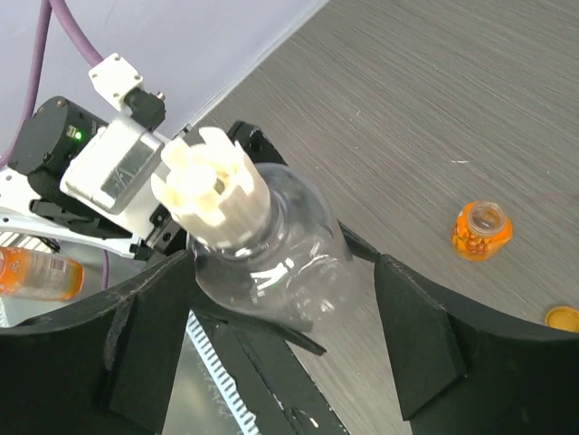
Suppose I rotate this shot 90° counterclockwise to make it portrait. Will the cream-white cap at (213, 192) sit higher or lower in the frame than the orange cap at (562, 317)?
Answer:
lower
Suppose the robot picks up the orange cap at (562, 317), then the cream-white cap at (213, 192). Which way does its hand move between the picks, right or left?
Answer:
left
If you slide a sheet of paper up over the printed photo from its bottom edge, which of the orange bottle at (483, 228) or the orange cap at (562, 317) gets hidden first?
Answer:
the orange cap
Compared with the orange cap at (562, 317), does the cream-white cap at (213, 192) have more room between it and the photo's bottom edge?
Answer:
yes
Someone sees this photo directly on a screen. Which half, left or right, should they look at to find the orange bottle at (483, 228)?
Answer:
right
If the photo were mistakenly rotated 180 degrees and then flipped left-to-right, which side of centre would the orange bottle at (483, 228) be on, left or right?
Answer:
right
